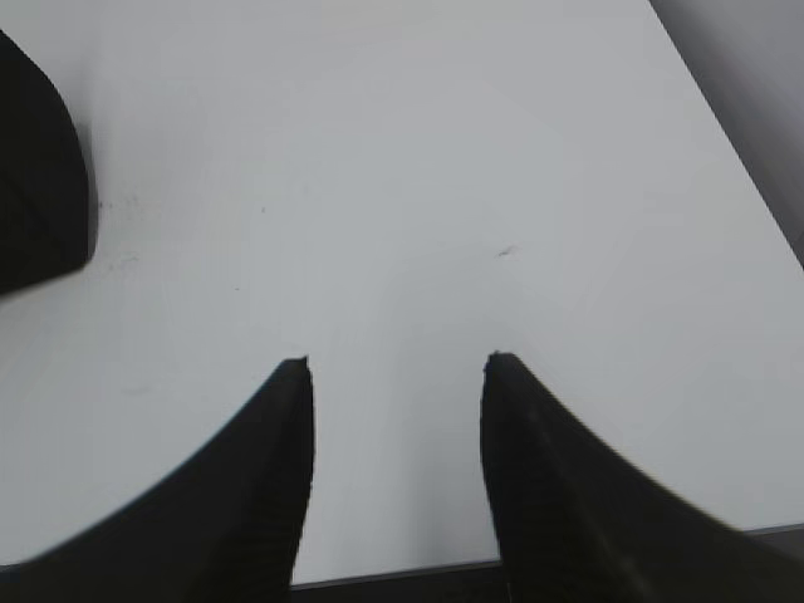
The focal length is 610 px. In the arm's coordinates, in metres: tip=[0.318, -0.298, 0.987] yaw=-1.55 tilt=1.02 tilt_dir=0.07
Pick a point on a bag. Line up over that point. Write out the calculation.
Bag: at (39, 165)
Going straight down, the gripper lands at: (426, 573)
Error right in the picture: about -0.217 m
Error up in the picture: about 0.215 m
Picture right, in the arm's axes = (cos(yaw), sin(yaw)) = (cos(-1.55), sin(-1.55)) = (0.021, -1.000)
Picture up, in the arm's axes = (-sin(yaw), cos(yaw)) = (1.000, 0.021)
Move = error right * picture right + error up * picture up = -0.217 * (0.021, -1.000) + 0.215 * (1.000, 0.021) = (0.210, 0.222) m
Target = tip + move = (0.318, -0.298) + (0.210, 0.222) = (0.528, -0.076) m
Distance to move = sqrt(0.210^2 + 0.222^2) = 0.306 m
Lined up already (within 0.02 m)? 0.306 >= 0.02, so no
